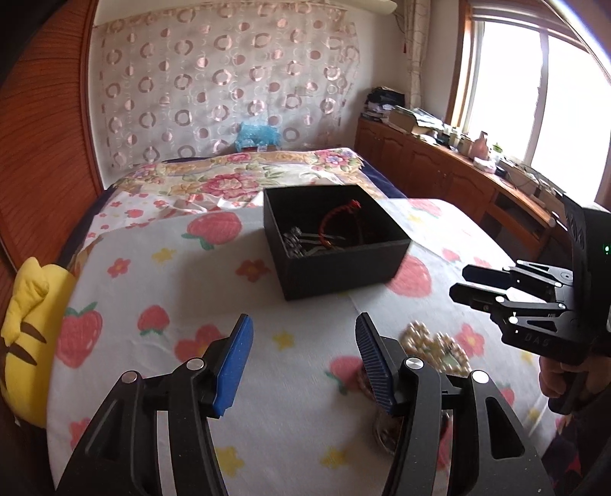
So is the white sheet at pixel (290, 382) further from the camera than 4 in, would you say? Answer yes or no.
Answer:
Yes.
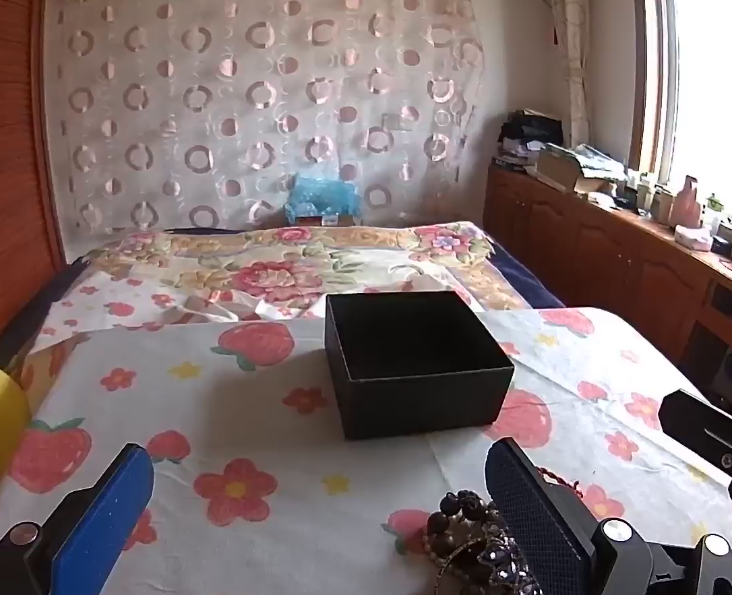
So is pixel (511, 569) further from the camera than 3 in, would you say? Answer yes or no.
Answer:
Yes.
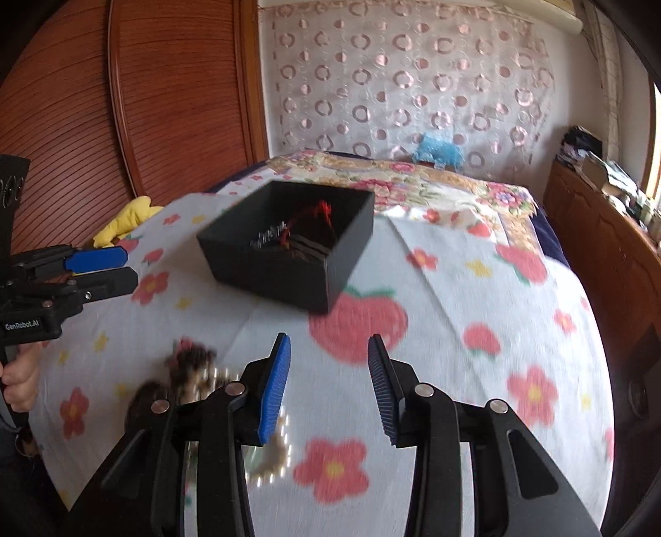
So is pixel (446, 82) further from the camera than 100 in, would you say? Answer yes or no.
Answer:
No.
